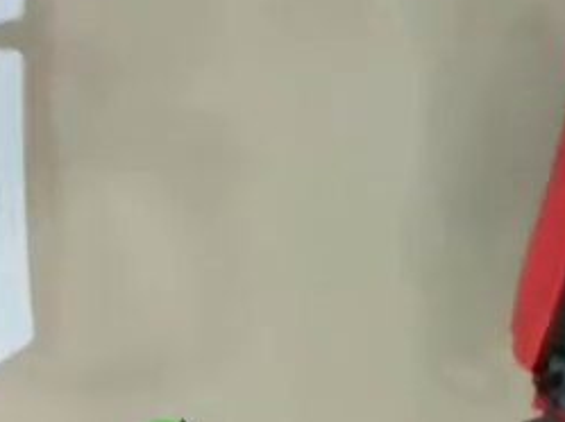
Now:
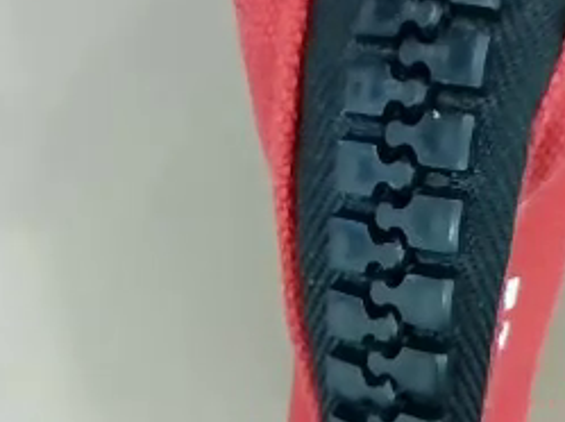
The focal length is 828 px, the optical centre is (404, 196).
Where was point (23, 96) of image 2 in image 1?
[378, 82]
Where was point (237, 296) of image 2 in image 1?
[499, 205]
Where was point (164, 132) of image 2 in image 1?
[465, 102]
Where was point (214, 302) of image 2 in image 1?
[485, 210]
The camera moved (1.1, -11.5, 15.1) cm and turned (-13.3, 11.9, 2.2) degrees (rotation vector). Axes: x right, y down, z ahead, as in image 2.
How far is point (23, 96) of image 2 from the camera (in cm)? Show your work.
Match in image 1: (378, 82)
Lens distortion: too large to triangulate
Depth by eye ≈ 21.4 cm
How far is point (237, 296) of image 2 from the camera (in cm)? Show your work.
Match in image 1: (499, 205)
Lens distortion: small
Corrected for the turn = (499, 205) rotated by (13.3, -11.9, -2.2) degrees = (322, 9)
Shift in y = 9 - 296 = -287 px
Pixels from centre = 9 - 196 = -187 px
Depth = (focal length * move down - pixels from centre * move ahead) / shift = (828 * (-11.5) - (-187) * 15.1) / (-287) = (-9522 - (-2823.7)) / (-287) = -6698.3 / (-287) = 23.3 cm
